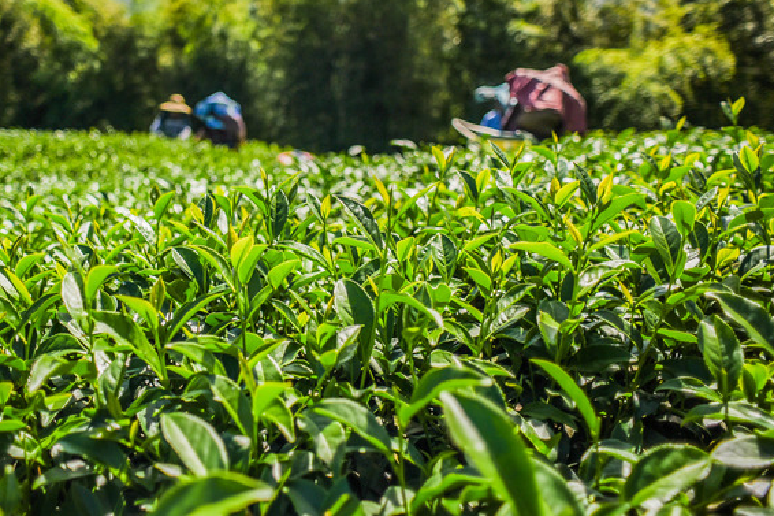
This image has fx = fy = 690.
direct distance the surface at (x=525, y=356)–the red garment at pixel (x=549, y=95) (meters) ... 3.61
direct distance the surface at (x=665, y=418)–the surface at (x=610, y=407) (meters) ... 0.11
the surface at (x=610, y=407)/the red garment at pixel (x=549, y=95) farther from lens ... red garment at pixel (x=549, y=95)
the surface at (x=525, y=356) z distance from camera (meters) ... 1.42
